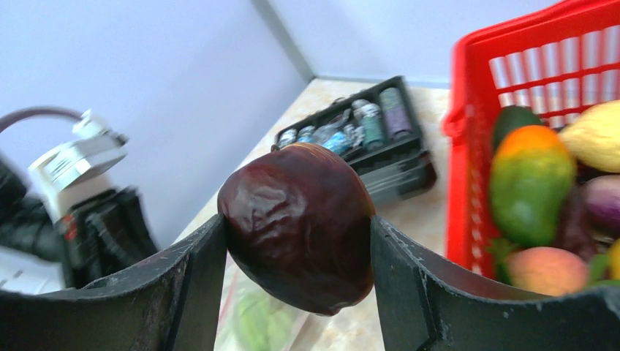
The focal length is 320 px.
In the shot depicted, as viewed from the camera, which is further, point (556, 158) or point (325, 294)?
point (556, 158)

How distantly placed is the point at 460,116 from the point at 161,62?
29.16 inches

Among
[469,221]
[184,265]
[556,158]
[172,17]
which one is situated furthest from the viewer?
[172,17]

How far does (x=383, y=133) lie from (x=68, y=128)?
68.9 cm

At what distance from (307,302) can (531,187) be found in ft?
0.790

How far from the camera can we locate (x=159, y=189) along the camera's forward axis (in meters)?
0.862

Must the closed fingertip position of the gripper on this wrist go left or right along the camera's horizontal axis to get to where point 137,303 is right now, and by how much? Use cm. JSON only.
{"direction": "left", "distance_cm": 3.0}

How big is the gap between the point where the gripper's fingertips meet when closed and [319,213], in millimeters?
22

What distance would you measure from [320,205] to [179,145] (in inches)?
32.41

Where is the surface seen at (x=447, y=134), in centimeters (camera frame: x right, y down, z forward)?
(12.2, -3.8, 28.2)

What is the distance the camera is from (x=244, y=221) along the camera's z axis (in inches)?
5.11

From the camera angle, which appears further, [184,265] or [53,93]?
[53,93]

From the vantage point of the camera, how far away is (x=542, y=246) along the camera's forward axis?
267 mm

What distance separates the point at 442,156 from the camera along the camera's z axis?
57.2 cm

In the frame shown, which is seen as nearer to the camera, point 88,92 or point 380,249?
point 380,249

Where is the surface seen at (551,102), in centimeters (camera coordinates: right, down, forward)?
(28.6, -9.0, 37.0)

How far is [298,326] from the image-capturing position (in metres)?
0.516

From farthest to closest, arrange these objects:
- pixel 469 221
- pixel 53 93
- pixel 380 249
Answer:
pixel 53 93
pixel 469 221
pixel 380 249

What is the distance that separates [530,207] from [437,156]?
1.045 feet

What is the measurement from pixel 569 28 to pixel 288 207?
0.356m

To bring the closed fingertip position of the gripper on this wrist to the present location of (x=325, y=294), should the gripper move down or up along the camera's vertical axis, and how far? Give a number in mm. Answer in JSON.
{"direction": "down", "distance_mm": 30}

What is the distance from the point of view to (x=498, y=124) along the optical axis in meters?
0.362

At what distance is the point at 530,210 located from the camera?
0.883ft

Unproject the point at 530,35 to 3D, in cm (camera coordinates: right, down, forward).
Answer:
(22.7, -14.6, 32.1)

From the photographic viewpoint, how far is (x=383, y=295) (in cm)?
12.0

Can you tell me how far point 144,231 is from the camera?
0.994 ft

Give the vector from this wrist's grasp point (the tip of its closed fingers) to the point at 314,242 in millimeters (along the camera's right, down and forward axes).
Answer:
(5, 6, -21)
